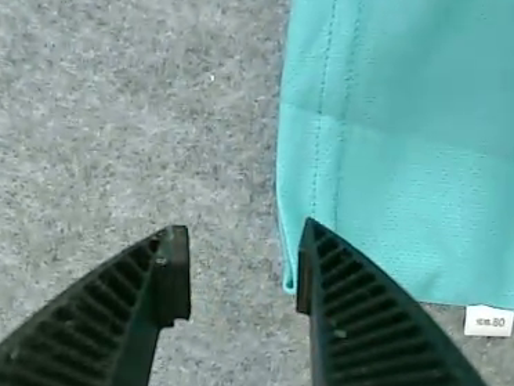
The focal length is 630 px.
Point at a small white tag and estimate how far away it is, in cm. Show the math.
Pixel: (491, 323)
Opposite edges: (464, 320), (513, 323)
Size in pixels = sqrt((513 - 464)**2 + (323 - 320)**2) = 49 px
Real size ~ 1.6 cm
Depth = focal length * real size / size in pixels = 630 * 1.6 / 49 = 20.6 cm
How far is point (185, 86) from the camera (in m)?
0.184
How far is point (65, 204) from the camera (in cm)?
19.6
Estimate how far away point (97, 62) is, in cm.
18.4
